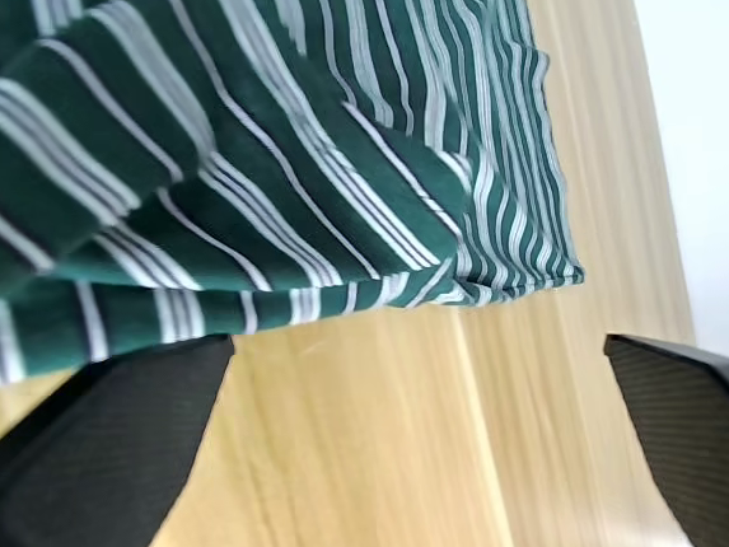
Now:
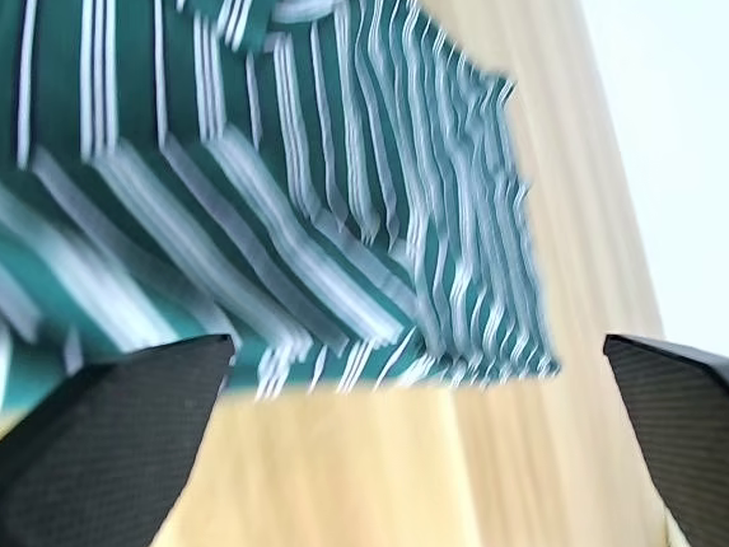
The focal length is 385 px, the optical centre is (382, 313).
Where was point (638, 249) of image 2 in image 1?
[665, 149]
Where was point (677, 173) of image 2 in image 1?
[714, 56]
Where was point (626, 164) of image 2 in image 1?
[657, 46]
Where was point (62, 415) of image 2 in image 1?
on the gripper
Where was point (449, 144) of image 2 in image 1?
out of view
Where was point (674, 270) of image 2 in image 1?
[704, 170]
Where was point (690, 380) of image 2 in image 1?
on the gripper
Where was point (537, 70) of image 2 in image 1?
out of view
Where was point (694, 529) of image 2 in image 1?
on the gripper
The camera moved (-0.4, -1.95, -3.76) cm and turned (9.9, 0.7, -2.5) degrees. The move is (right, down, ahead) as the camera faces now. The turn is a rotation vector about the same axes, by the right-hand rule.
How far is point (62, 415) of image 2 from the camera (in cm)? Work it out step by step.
In image 1: it moves with the camera, so can't triangulate
Depth ≈ 5.5 cm
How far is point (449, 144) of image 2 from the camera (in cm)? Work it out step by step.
In image 1: out of view, so can't triangulate
Depth ≈ 34.2 cm
